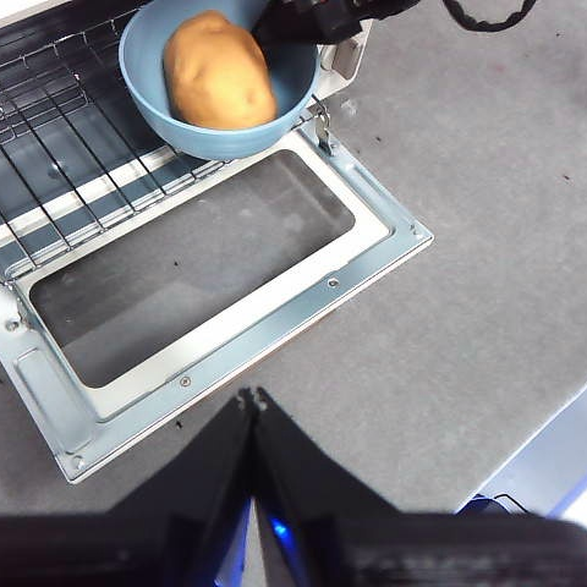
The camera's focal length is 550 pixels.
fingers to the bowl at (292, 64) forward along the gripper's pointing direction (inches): 11
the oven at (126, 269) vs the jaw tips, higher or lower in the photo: higher
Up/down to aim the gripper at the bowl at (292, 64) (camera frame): up
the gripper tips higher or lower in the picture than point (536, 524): higher
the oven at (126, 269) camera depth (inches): 17
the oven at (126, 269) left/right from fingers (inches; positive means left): +4
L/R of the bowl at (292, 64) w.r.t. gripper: right
